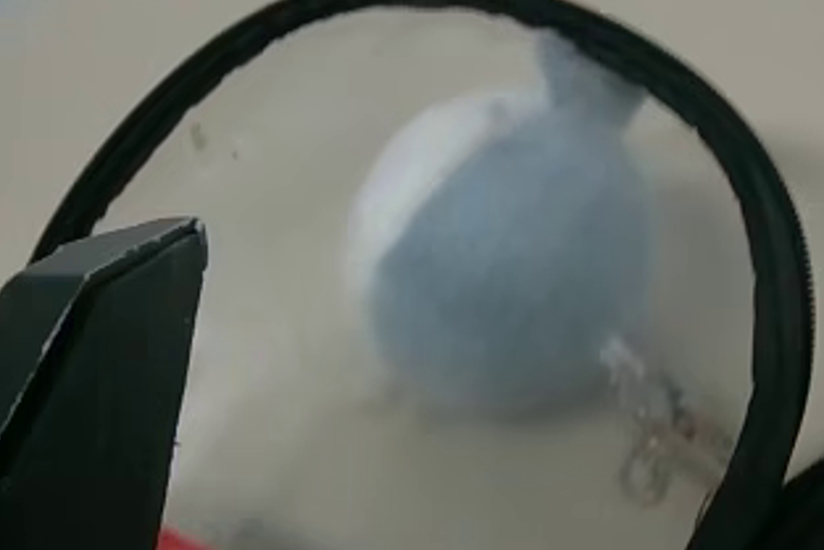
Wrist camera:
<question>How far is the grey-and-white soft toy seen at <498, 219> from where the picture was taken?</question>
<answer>About 228 millimeters.</answer>
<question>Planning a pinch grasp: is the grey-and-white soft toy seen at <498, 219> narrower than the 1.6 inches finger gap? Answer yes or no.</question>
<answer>No.</answer>
